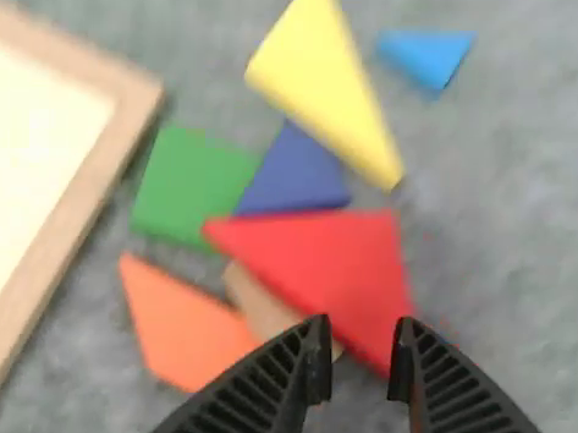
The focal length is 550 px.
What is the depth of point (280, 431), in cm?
9.7
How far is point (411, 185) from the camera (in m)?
0.222
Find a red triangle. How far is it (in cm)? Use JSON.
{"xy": [331, 266], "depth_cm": 18.8}
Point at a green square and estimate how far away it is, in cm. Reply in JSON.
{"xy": [191, 185], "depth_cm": 18.5}
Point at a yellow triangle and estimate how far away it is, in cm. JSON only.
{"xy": [326, 82], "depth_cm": 21.1}
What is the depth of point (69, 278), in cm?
17.1
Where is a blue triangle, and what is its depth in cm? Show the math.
Pixel: (427, 54)
Edge pixels: (426, 31), (426, 88)
Apparent size = 88 - 31 = 57 px
True size ≈ 2.5 cm
Distance from the camera = focal length × true size / apparent size = 550 × 2.5 / 57 = 24.1 cm
